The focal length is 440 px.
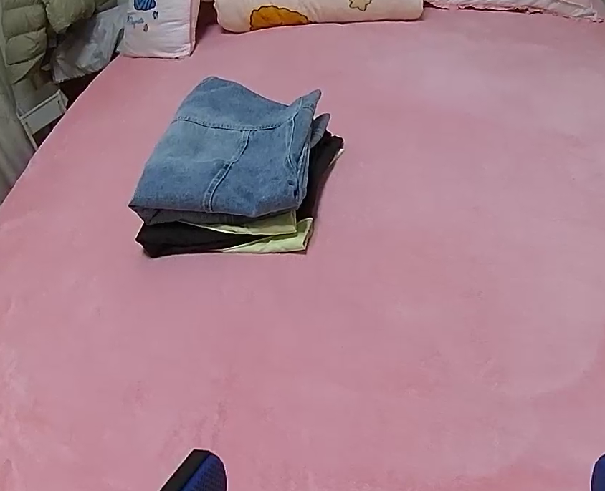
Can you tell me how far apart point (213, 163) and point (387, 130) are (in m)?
0.318

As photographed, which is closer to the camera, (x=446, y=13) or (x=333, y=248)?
(x=333, y=248)

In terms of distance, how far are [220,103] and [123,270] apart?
314 mm

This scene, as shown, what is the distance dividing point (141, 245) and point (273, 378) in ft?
1.107

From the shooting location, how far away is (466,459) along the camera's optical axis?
360mm

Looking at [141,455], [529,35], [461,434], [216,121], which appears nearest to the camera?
[461,434]

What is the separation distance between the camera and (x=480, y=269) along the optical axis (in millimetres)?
517

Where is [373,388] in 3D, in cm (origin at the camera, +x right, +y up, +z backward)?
(7.2, -14.8, -43.8)

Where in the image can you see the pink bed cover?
(443, 290)

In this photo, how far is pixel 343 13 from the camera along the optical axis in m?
1.150

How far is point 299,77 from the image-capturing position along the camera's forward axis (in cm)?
96.5

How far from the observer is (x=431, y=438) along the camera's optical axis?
0.384m

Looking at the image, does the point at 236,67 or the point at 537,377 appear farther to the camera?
the point at 236,67

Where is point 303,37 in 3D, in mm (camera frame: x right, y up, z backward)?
(-25, 578, -1136)

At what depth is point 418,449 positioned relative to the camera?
379mm

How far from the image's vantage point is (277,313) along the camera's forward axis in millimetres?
532

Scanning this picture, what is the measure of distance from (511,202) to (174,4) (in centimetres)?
110.3

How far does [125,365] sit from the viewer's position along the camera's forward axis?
0.534m
